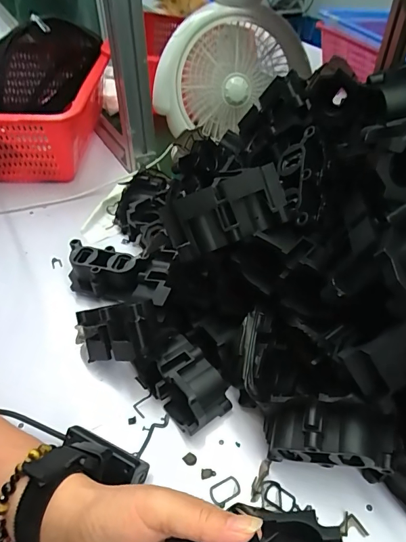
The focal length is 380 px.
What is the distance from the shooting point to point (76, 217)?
2.051 feet

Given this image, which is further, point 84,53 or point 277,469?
point 84,53

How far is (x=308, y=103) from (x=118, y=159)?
41.6 centimetres

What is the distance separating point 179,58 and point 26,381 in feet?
1.782

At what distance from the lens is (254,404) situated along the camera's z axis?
0.341 m

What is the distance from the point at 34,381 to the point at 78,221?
26.1 centimetres

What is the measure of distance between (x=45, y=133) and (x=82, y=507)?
0.531m

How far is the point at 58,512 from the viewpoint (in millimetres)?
227

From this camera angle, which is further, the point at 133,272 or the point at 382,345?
the point at 133,272

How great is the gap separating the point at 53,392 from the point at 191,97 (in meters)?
0.591

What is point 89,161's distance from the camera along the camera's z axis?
84.5 centimetres

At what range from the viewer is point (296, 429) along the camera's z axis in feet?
0.922

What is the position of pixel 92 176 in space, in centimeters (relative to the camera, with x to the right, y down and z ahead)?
(-22.9, -19.3, 84.6)

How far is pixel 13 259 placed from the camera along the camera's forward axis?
1.741 feet

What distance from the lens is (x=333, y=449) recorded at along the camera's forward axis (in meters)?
0.258

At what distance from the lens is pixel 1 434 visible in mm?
280

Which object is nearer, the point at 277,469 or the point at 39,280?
the point at 277,469

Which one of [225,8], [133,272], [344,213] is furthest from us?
[225,8]

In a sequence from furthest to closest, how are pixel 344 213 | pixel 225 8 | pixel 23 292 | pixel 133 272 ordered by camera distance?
pixel 225 8, pixel 23 292, pixel 133 272, pixel 344 213

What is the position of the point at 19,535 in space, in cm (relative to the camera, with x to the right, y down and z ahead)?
(-11.9, 17.1, 23.9)

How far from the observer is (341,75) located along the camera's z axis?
41.8 cm

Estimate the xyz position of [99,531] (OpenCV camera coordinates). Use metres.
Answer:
(-0.059, 0.150, 0.210)
